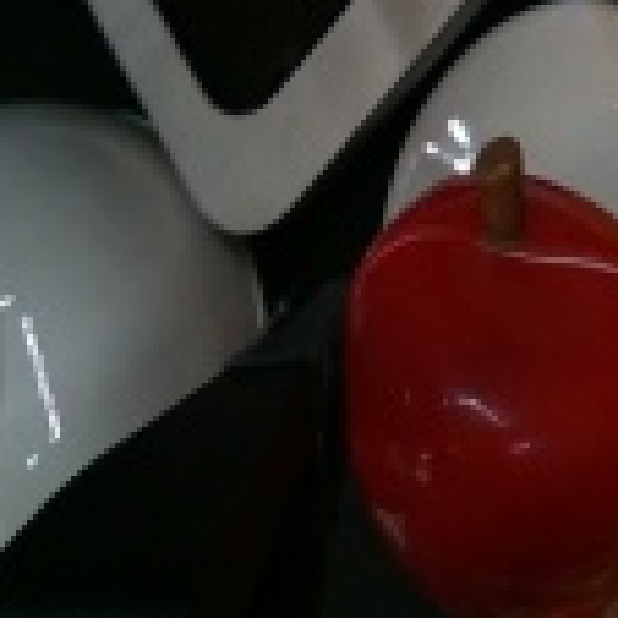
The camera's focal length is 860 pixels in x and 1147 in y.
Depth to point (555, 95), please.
around 0.197 m
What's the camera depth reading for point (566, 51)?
around 0.196 m
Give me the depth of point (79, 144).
around 0.212 m
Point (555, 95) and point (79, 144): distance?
around 0.113 m
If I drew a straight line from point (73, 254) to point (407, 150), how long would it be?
around 0.078 m
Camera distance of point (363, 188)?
around 0.223 m
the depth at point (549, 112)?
around 0.198 m
